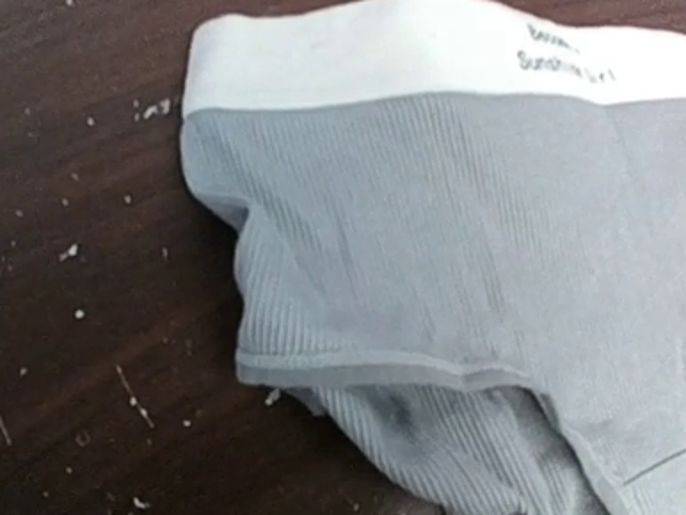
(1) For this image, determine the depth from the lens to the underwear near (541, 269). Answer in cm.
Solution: About 17.6cm.
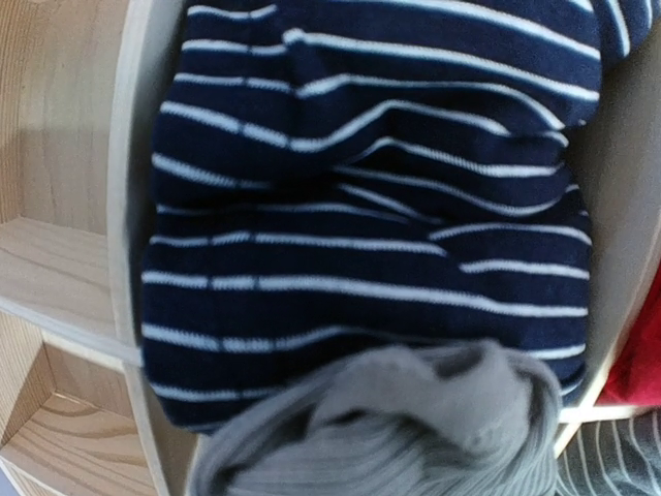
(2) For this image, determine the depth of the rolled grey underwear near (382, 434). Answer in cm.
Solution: About 3.6cm.
